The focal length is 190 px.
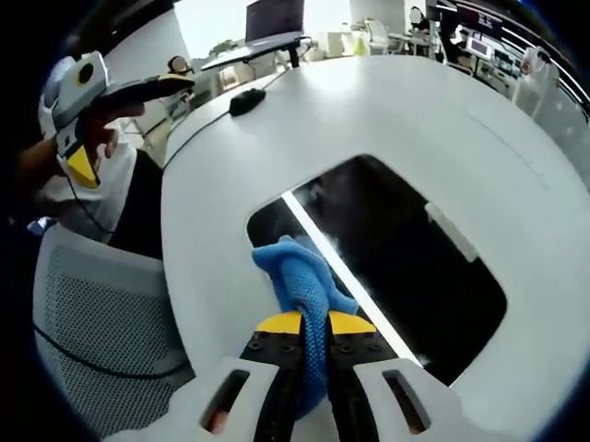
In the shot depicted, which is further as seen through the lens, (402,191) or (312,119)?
(312,119)

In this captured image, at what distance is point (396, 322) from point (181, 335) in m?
0.190

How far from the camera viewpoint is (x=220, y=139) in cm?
29.1

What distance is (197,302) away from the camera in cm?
15.2

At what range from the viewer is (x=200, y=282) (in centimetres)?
16.3

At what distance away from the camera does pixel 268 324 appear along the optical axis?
0.086m

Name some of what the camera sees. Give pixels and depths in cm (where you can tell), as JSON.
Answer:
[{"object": "cleaning cloth", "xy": [300, 281], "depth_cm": 11.3}, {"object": "mesh chair", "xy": [92, 341]}]

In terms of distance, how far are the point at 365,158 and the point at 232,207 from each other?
0.514 ft

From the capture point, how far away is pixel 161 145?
86.14 inches

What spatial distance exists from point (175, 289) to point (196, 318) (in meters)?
0.044

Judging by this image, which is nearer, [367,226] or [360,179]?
[367,226]

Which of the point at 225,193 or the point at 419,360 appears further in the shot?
the point at 225,193

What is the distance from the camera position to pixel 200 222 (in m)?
0.201

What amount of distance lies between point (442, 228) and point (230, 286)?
0.197m

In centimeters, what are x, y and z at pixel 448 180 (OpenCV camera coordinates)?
(16.2, -5.2, 17.6)

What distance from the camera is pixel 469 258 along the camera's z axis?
126 millimetres

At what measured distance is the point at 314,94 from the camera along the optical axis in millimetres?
328

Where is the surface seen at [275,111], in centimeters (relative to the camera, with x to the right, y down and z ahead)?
(-5.8, -20.8, 30.8)
